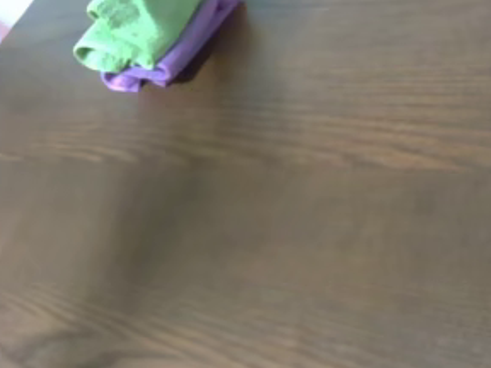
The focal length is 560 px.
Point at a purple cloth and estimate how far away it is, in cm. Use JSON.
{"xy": [127, 82], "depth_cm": 62.9}
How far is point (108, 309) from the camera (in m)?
0.482
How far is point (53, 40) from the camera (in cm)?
83.0
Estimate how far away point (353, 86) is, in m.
0.487
